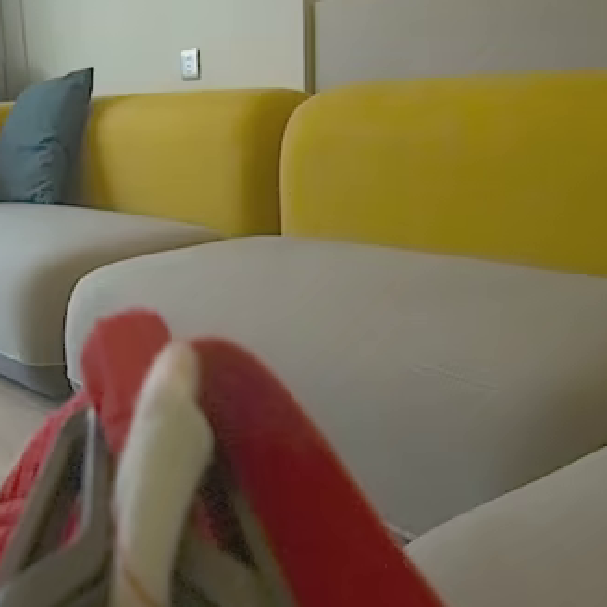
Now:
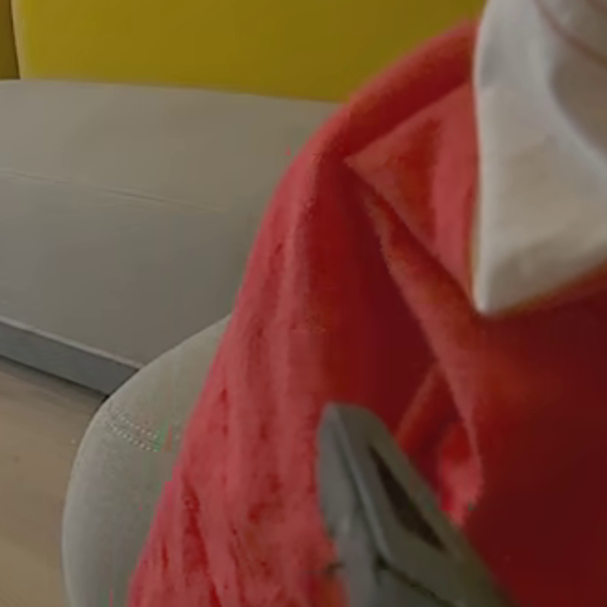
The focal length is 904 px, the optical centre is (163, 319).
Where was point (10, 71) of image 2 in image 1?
[274, 227]
